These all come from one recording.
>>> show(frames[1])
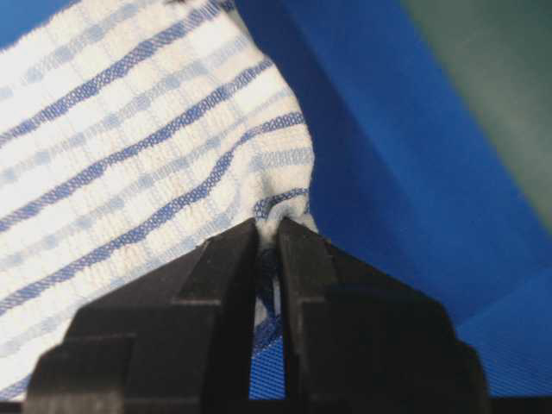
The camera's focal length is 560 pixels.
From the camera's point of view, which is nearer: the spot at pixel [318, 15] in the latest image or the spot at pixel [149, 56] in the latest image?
the spot at pixel [149, 56] in the latest image
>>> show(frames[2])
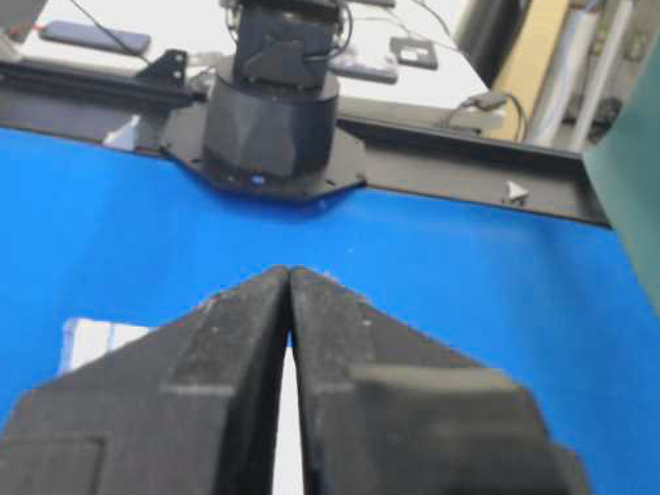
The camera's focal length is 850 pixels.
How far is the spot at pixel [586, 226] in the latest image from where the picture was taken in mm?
776 millimeters
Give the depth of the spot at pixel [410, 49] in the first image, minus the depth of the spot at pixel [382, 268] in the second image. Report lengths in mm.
-403 millimeters
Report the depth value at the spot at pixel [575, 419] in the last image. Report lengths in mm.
562 millimeters
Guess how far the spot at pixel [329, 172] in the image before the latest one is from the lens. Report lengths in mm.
240 millimeters
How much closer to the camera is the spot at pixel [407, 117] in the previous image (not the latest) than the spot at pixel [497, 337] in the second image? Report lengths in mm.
375 millimeters
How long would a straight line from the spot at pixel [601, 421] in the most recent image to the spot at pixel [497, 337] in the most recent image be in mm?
98 millimeters
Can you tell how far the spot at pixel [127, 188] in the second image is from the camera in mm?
713 millimeters
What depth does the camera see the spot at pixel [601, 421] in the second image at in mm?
564 millimeters
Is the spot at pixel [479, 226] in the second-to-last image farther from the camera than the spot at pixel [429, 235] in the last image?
no
